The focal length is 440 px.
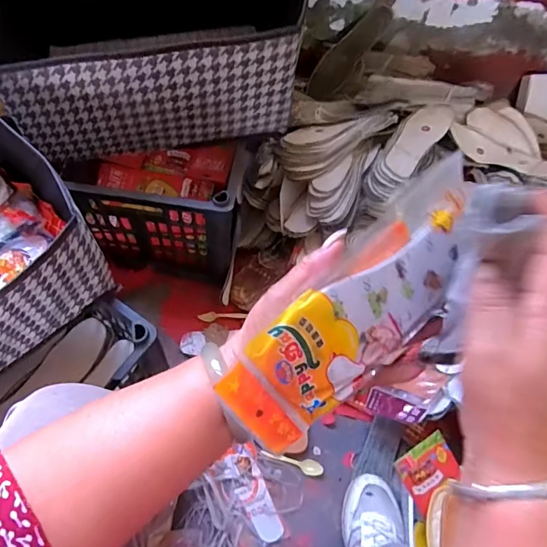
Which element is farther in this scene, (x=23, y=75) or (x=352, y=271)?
(x=23, y=75)

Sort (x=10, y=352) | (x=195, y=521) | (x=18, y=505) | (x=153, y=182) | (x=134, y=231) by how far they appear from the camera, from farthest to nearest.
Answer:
(x=153, y=182) → (x=134, y=231) → (x=195, y=521) → (x=10, y=352) → (x=18, y=505)

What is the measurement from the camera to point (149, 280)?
0.863 metres

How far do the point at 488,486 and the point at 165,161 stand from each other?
0.868 metres

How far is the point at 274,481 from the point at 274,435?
0.523 m

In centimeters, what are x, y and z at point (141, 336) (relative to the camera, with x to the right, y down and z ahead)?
(-17.1, 8.2, 55.1)

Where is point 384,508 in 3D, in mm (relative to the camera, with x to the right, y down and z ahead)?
(175, 381, 723)

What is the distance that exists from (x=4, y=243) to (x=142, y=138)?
0.259 metres

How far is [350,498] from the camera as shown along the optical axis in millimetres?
740

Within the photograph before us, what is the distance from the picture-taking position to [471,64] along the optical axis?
1156 millimetres

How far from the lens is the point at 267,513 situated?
0.721 meters

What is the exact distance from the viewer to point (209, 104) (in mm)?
643

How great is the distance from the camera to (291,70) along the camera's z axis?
64.1 cm

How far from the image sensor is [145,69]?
57.2 centimetres

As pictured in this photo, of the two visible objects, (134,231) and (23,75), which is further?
(134,231)

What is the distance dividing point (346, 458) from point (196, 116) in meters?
0.627

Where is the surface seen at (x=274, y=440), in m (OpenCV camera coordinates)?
(0.000, 0.112, 0.291)

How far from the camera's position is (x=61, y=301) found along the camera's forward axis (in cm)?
49.9

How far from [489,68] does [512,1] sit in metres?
0.168

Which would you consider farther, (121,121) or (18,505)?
(121,121)

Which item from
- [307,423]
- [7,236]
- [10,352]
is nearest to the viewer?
[307,423]

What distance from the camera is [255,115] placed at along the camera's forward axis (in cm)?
68.9

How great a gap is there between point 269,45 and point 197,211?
26.4 cm
